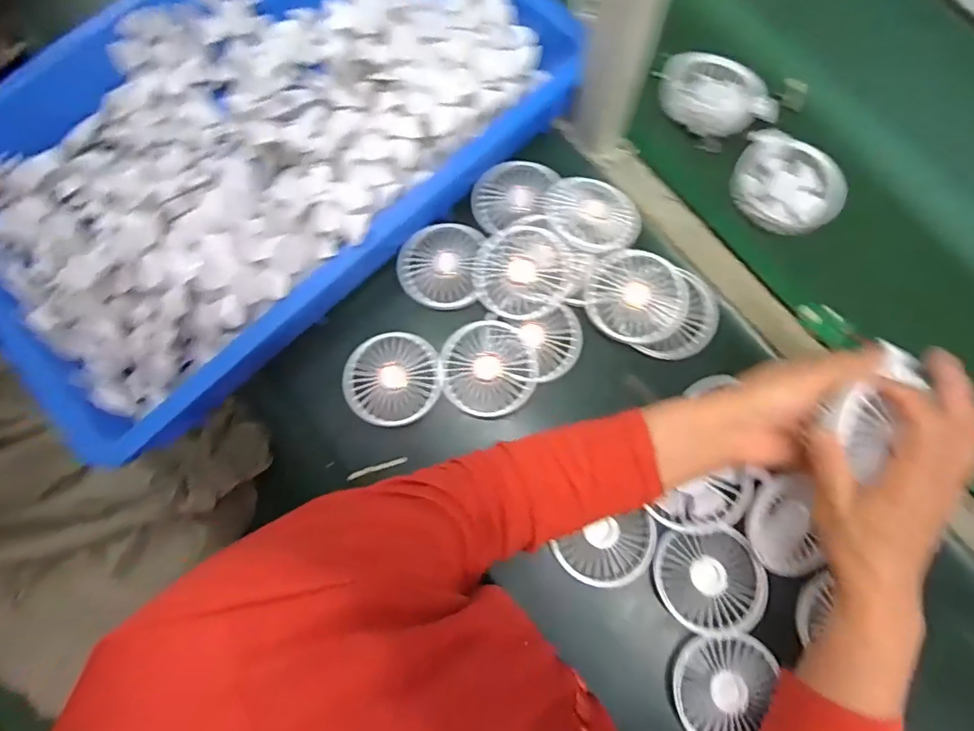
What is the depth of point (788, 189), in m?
0.49
